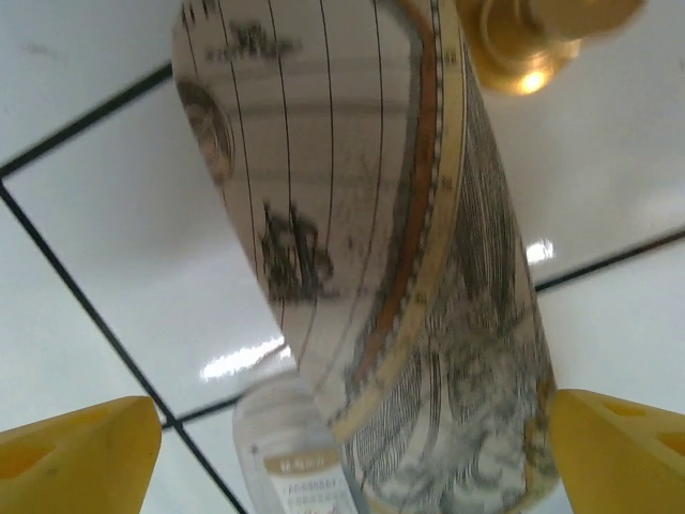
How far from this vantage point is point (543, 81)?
9.7cm

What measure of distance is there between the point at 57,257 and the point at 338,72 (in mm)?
110

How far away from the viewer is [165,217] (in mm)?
126

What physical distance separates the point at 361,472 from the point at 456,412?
1.19 inches

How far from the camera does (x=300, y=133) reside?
84 millimetres

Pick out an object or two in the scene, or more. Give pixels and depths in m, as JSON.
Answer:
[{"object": "roll", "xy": [375, 214], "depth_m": 0.088}]

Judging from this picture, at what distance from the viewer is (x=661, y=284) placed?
0.120 meters

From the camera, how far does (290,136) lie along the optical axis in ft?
0.276

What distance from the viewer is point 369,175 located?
0.086 meters

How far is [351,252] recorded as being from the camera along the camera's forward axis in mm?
89

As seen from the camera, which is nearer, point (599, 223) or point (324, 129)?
point (324, 129)

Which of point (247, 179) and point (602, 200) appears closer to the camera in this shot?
point (247, 179)

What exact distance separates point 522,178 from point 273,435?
11.2 cm

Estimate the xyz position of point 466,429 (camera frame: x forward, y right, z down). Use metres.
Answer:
(0.107, 0.031, 0.043)

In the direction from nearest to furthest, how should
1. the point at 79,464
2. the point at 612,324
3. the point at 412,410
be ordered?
the point at 79,464 → the point at 412,410 → the point at 612,324

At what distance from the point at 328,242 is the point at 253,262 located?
0.055ft

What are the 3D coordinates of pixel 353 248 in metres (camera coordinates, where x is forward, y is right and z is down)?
(0.089, 0.002, -0.003)

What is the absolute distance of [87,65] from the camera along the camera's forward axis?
0.112 meters
